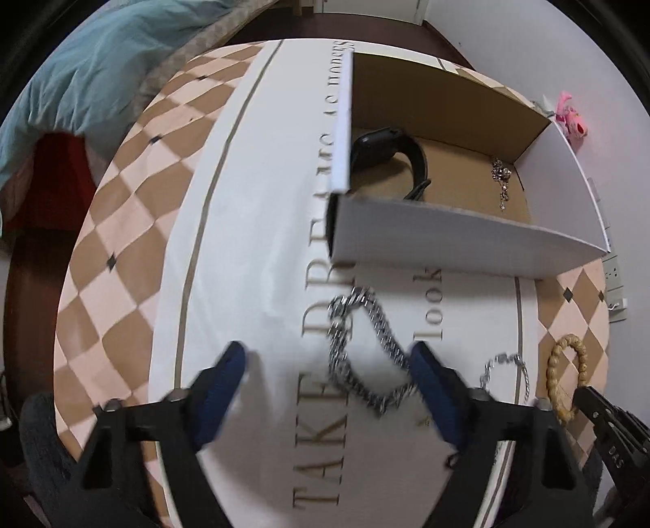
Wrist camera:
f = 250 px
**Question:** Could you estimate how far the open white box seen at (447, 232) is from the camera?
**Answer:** approx. 93 mm

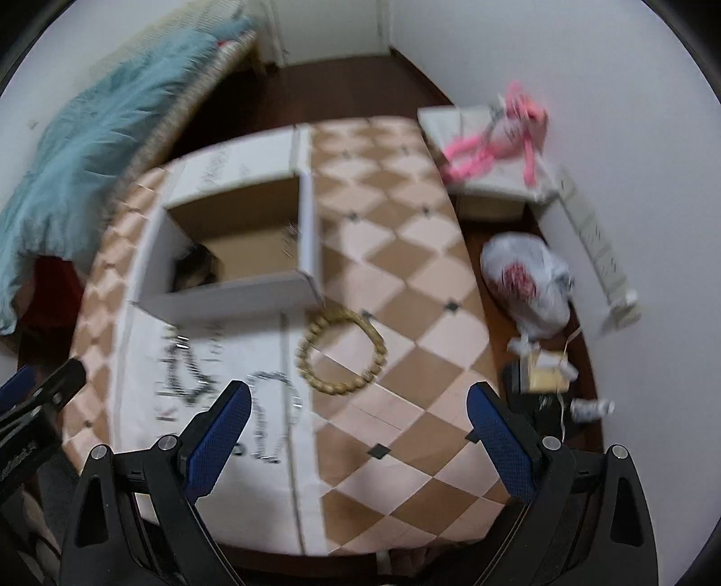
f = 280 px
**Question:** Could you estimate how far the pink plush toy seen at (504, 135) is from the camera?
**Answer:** approx. 610 mm

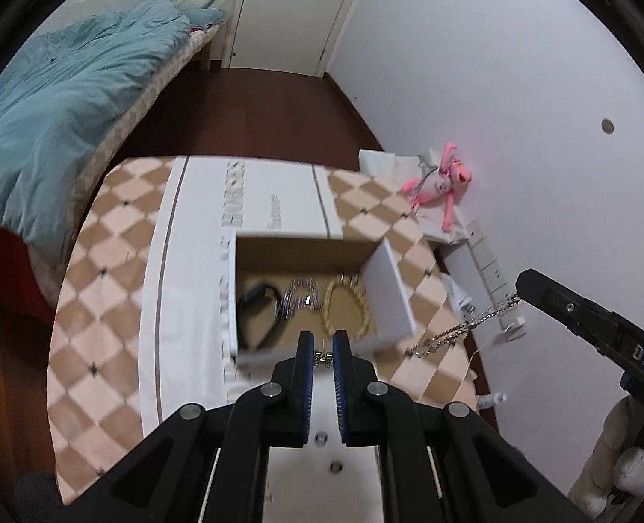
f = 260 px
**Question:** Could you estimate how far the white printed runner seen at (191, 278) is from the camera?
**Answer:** approx. 283 mm

